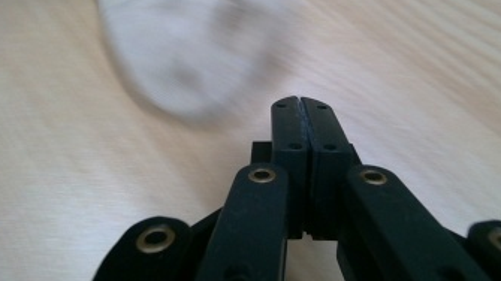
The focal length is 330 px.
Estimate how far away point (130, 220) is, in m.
0.10
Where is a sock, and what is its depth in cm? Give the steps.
Location: (193, 3)
Edges: (105, 26), (286, 26)
Apparent size = 286 - 105 = 181 px
True size ≈ 7.7 cm
Depth = focal length * true size / apparent size = 330 * 7.7 / 181 = 14.0 cm
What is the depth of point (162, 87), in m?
0.12
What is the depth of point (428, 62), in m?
0.13
